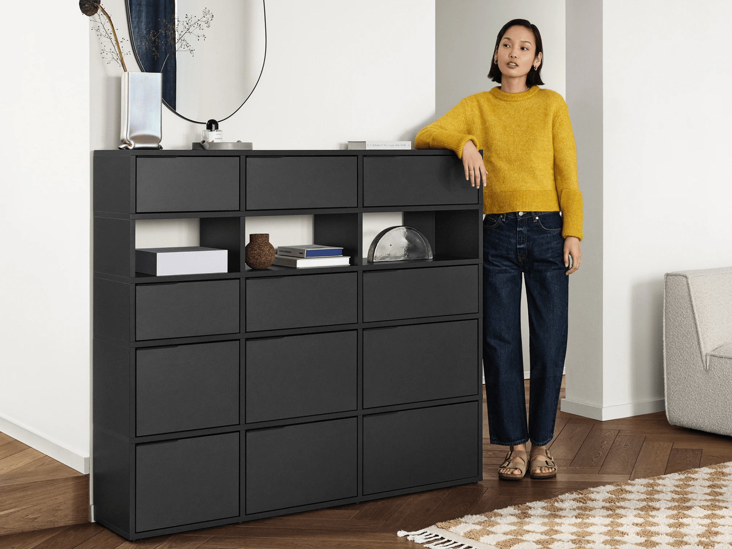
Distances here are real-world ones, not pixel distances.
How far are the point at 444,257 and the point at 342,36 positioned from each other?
2.97ft

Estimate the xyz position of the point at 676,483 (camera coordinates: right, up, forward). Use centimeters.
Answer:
(115, -77, 334)

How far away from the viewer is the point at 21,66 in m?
2.80

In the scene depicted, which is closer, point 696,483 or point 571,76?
point 696,483

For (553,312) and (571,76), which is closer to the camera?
(553,312)

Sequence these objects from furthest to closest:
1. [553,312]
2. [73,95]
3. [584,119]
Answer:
[584,119] → [553,312] → [73,95]

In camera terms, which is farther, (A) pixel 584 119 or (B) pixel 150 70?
(A) pixel 584 119

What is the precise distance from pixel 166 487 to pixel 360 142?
136 centimetres

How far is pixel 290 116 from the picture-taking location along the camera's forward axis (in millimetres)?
3252

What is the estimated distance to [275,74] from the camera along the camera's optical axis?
321 cm

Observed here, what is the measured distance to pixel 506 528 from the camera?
9.37 feet

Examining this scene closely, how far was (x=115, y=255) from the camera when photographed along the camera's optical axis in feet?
9.11

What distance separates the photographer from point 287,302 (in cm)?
295

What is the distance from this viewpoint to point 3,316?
2.93m

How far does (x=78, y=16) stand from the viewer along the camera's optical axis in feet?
9.30

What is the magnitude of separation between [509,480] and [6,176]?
2073mm

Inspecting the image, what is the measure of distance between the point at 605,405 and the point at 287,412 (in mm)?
1984

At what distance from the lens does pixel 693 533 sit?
2793 millimetres

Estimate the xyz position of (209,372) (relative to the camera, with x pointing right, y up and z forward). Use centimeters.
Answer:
(-49, -31, 284)

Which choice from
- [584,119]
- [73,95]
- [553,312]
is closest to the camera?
[73,95]

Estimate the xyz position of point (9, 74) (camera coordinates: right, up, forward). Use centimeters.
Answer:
(-111, 62, 281)

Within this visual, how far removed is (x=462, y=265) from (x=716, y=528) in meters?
1.21

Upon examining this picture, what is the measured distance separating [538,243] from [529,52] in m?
0.71
